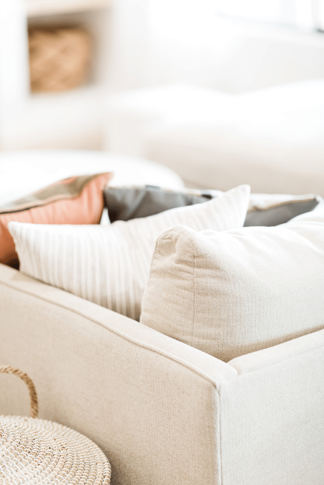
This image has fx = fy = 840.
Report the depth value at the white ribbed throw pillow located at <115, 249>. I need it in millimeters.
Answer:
It's 1853 mm away.
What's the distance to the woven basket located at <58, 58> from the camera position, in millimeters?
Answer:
3726 mm, roughly.
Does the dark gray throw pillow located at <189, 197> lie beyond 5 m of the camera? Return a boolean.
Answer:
false
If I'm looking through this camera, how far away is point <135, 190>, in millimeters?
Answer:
Somewhere near 1946 mm.
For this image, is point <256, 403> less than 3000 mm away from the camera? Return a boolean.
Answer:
true
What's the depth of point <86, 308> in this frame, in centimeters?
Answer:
Looks like 178.7 cm.
